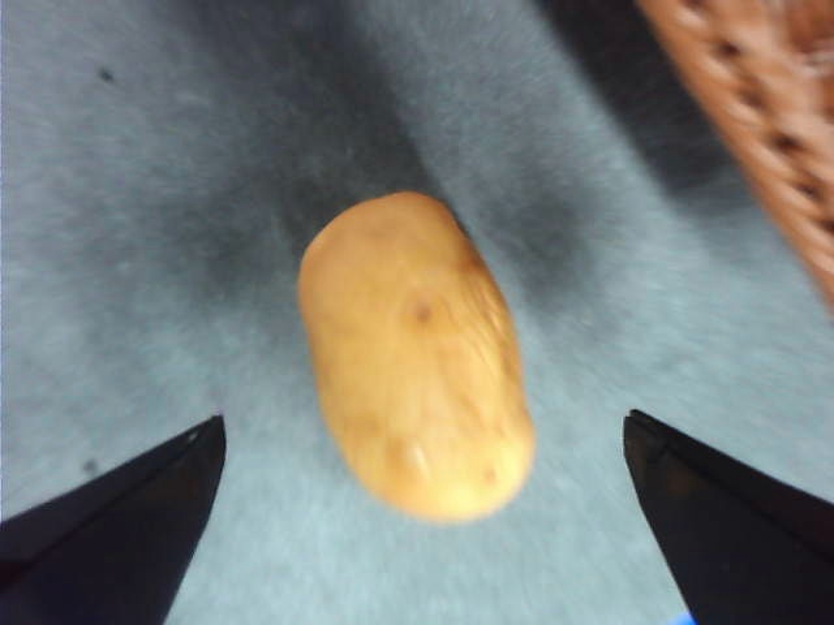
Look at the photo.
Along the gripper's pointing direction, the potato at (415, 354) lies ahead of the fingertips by 1.5 centimeters.
